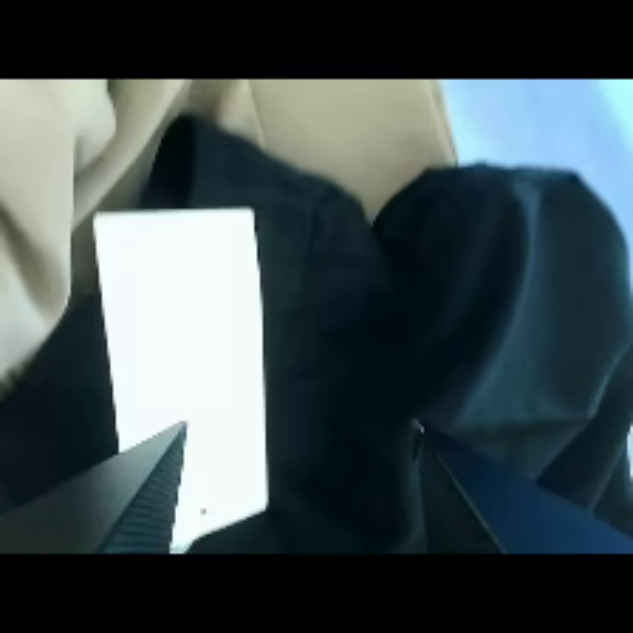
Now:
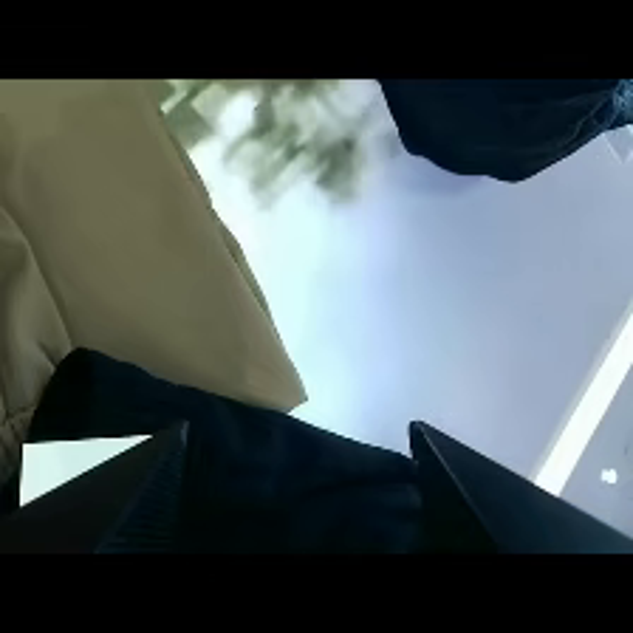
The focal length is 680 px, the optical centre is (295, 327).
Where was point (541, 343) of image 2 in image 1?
out of view
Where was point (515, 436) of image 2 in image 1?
out of view
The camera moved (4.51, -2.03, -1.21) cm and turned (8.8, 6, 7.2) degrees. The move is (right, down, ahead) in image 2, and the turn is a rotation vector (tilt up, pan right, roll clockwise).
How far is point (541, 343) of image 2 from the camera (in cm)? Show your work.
In image 1: out of view, so can't triangulate
Depth ≈ 41.8 cm
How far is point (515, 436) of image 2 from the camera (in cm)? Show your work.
In image 1: out of view, so can't triangulate
Depth ≈ 40.8 cm
